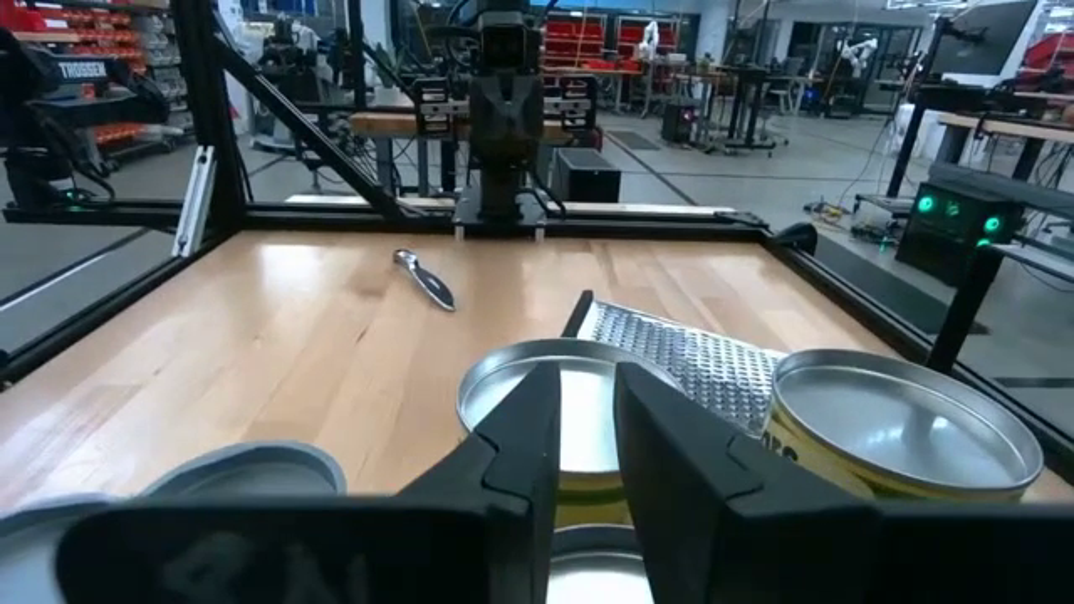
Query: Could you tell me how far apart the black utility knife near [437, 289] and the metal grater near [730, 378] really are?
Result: 12.5 inches
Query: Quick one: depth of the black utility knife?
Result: 21.7 inches
